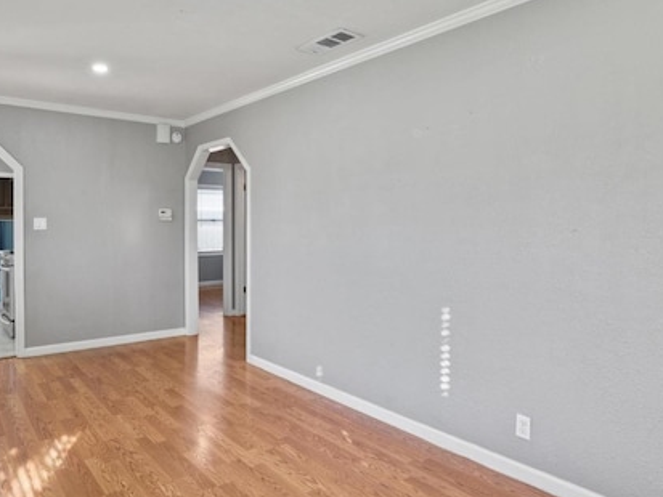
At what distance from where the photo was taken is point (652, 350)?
7.61ft

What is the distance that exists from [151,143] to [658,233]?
470 cm

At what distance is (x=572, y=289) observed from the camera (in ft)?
8.32

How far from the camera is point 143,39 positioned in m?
3.02

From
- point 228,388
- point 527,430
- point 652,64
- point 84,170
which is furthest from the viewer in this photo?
point 84,170

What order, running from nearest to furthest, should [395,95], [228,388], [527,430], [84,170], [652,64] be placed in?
[652,64] → [527,430] → [395,95] → [228,388] → [84,170]

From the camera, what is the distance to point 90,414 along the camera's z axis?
323 centimetres

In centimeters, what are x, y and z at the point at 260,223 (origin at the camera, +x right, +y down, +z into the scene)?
(-68, -24, 447)

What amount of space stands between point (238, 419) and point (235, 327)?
299cm

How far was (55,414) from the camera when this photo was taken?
319cm

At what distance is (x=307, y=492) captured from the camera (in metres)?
2.47

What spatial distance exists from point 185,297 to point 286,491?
3.54m

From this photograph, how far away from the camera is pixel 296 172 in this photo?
4.07m

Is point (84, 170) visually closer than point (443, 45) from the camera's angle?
No

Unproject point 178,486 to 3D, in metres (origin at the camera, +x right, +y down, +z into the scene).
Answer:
(-0.79, 1.23, 2.42)

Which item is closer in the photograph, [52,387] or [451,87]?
[451,87]

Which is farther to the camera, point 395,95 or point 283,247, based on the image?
point 283,247

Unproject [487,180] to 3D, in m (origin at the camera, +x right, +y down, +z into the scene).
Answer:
(0.85, -0.39, 2.84)

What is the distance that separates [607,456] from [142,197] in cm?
466

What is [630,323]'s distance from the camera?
2.37 metres

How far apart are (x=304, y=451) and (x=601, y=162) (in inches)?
86.6

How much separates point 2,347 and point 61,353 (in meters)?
0.81

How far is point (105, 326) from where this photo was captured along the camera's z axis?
16.4 ft
